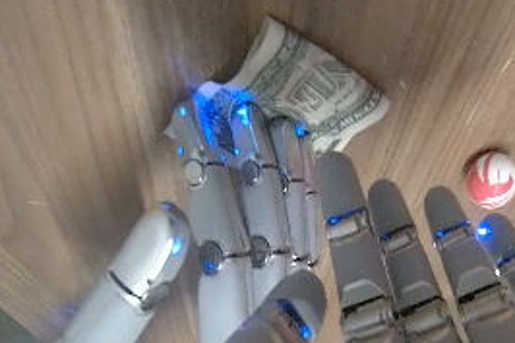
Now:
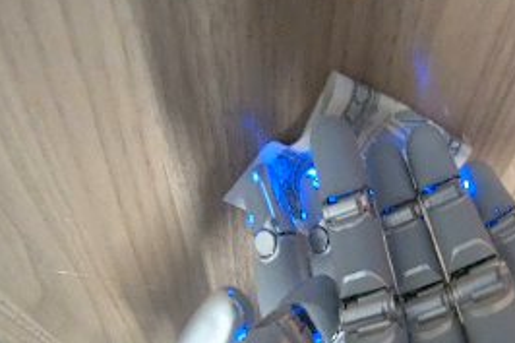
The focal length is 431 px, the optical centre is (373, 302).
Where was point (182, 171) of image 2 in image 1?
[149, 107]
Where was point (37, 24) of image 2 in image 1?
out of view
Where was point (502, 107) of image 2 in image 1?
[433, 56]
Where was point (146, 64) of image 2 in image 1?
[115, 8]
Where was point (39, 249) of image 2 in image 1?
[13, 179]
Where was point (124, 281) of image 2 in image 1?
[94, 213]
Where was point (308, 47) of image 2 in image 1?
out of view
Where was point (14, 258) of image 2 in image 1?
out of view
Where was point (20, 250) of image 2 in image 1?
out of view
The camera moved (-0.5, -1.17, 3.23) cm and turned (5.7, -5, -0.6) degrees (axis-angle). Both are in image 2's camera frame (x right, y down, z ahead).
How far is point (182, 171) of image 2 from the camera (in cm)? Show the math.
Match in image 1: (149, 107)
Lens distortion: small, but non-square pixels can throw off triangulation
Estimated depth ≈ 16.0 cm
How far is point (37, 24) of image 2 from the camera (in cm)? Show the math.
Match in image 1: out of view, so can't triangulate
Estimated depth ≈ 10.9 cm
